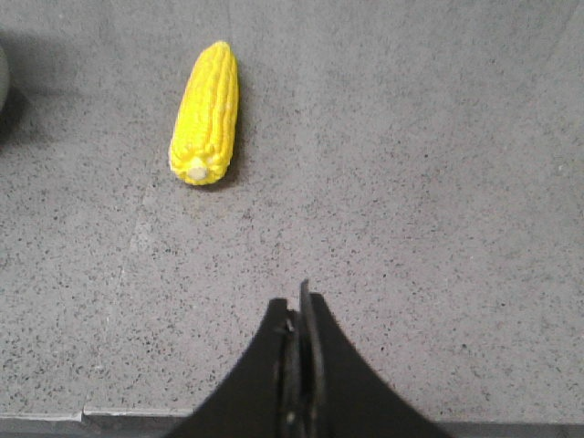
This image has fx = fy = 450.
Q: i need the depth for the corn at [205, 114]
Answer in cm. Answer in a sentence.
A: Relative to the camera, the corn at [205, 114] sits at a depth of 35.2 cm.
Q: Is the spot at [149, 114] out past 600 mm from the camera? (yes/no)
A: No.
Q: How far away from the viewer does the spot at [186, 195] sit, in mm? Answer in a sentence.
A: The spot at [186, 195] is at a depth of 364 mm.
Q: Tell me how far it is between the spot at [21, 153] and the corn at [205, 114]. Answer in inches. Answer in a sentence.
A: The Euclidean distance from the spot at [21, 153] to the corn at [205, 114] measures 6.7 in.
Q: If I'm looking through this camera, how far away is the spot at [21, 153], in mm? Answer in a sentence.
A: The spot at [21, 153] appears at a camera distance of 389 mm.
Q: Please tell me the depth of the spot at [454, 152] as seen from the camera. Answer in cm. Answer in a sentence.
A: The spot at [454, 152] is at a depth of 40.1 cm.
